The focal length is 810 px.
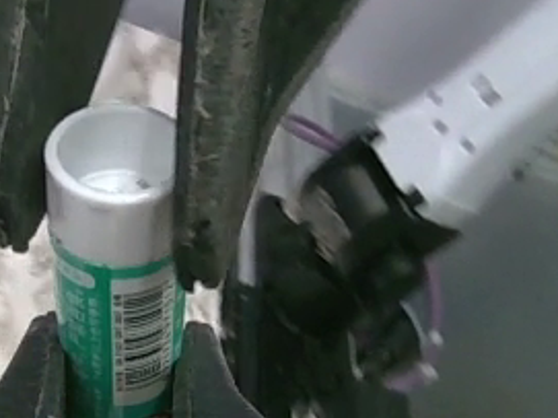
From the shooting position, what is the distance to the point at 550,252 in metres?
0.787

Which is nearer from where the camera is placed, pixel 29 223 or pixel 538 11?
pixel 29 223

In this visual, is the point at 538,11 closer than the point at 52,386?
No

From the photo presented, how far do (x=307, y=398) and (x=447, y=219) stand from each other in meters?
0.149

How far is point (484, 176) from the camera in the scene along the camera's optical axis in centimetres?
45.3

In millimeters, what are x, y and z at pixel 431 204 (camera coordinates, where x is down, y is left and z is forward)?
(-2, -81, 453)

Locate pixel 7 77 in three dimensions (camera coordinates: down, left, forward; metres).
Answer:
(-0.015, 0.032, 0.092)

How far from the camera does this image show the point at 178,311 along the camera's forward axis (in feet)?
0.376

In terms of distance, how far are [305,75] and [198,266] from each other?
0.044 meters

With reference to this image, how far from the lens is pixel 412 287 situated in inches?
19.16

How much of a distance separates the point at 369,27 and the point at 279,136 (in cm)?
15.5

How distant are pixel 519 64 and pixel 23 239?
0.379 meters

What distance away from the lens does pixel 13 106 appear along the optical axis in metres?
0.092

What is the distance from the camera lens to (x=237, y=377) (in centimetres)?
51.0

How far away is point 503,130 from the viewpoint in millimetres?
438

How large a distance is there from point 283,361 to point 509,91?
0.219 metres

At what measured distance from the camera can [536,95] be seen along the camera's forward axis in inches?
16.90

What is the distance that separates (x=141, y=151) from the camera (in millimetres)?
100

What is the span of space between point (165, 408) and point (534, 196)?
78.5 cm

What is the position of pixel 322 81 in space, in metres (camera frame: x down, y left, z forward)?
(-0.121, -0.039, 0.786)
